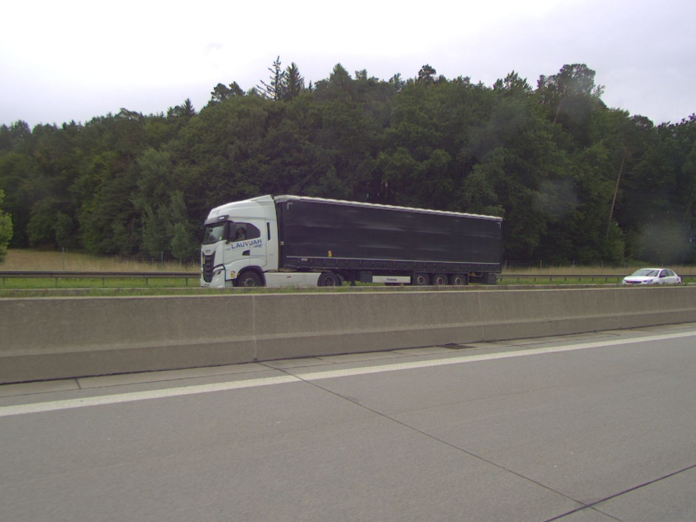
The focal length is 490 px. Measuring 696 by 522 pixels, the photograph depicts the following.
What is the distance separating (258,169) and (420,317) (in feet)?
214

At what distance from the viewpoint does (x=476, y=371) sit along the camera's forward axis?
681 cm

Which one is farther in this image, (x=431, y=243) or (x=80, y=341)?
(x=431, y=243)

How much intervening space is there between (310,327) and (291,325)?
360 mm

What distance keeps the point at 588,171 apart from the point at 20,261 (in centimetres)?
7519

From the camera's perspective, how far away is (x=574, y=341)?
386 inches

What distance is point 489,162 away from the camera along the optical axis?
65155 mm

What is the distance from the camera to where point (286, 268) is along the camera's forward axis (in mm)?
20770

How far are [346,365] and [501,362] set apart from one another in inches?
95.8

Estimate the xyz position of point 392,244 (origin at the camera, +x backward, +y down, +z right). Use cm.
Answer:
(-2376, -76, 212)

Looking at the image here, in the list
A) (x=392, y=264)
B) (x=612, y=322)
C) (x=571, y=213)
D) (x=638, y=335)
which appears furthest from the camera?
(x=571, y=213)

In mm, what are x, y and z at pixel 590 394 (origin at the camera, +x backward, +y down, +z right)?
(-5907, 1481, 2785)

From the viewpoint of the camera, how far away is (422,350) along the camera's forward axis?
27.1 feet

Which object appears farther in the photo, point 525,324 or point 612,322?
point 612,322

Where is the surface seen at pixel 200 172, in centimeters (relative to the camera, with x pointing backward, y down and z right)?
(-7699, -1370, -2390)

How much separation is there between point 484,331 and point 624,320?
5330mm

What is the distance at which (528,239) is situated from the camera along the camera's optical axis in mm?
71247

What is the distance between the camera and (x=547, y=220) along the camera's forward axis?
79.5 m

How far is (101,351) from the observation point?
239 inches

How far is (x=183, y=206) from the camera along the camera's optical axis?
249ft

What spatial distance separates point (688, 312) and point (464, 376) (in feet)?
40.5

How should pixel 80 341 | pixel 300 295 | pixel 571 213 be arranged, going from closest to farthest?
pixel 80 341
pixel 300 295
pixel 571 213

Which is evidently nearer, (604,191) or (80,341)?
(80,341)
